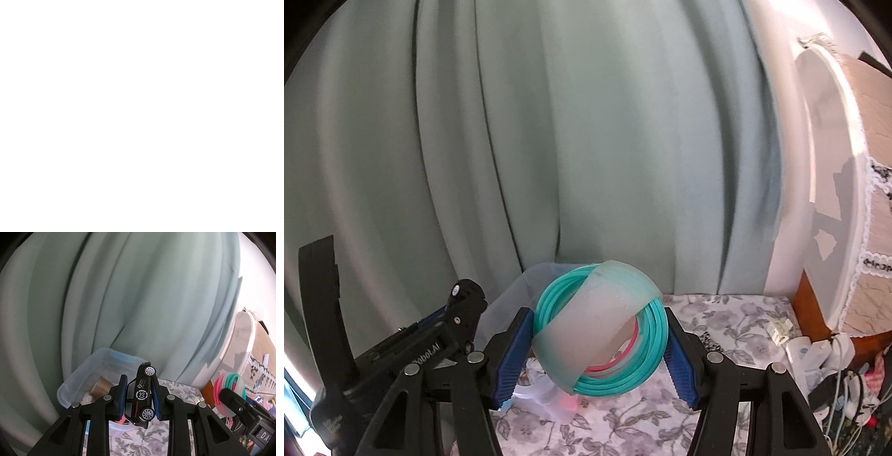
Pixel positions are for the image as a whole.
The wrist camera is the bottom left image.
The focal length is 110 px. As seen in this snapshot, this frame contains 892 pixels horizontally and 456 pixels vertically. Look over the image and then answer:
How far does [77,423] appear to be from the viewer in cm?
5.0

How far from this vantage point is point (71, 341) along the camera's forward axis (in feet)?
0.952

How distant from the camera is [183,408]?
6.4 centimetres

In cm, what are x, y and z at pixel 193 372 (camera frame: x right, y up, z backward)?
(32.5, -12.7, -53.6)

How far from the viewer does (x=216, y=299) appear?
336mm

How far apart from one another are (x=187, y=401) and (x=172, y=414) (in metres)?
0.530

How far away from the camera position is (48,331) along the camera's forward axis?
22.9 cm

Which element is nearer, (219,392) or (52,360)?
(219,392)

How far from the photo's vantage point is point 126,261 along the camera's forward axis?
11.58 inches

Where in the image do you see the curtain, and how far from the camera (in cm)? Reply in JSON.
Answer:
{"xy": [121, 292], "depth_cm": 36.0}

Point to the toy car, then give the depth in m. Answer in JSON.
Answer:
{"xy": [142, 397], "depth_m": 0.089}

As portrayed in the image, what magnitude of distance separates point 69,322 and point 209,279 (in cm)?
54.7

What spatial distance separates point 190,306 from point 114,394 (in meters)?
0.432

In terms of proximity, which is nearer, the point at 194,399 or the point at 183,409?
the point at 183,409

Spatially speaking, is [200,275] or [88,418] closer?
[88,418]

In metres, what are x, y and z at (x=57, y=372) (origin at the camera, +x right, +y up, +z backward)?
(-0.296, -0.085, -0.313)

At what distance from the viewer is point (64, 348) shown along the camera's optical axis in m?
0.275

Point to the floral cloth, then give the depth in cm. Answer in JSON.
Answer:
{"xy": [148, 440], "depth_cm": 26.8}

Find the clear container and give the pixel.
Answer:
(82, 377)

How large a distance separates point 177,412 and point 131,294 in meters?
0.416

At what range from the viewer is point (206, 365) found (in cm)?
53.5
